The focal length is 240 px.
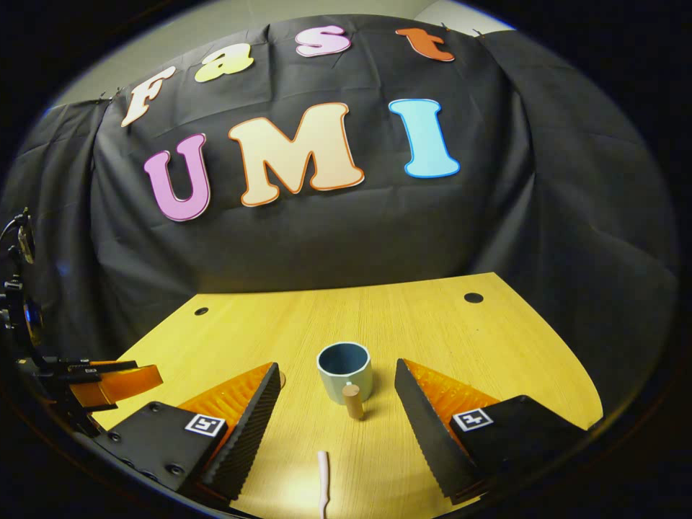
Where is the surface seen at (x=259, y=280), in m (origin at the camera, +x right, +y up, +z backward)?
(-0.296, -0.079, -0.749)

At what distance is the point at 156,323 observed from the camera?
0.754m

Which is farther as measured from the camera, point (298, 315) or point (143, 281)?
point (143, 281)

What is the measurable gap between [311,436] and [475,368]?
28.3cm

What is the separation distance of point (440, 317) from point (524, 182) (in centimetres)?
64.6

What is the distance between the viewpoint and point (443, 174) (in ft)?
2.031

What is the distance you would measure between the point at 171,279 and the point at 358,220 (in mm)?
774

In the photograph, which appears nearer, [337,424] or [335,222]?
[337,424]

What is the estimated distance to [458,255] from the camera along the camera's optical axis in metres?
0.704

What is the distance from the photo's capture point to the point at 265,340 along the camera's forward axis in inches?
19.23

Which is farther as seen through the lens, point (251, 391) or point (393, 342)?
point (393, 342)

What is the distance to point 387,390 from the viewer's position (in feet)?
1.001

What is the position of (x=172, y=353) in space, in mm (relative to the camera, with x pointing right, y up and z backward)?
(-453, -279, -432)

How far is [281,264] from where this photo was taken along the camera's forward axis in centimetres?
72.4

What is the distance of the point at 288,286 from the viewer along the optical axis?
0.753 metres

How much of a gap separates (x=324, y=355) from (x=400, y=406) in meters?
0.146

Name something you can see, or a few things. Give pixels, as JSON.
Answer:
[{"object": "round cup", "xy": [344, 370]}, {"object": "slim toothbrush", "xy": [323, 481]}]

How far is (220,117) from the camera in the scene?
1.736 feet
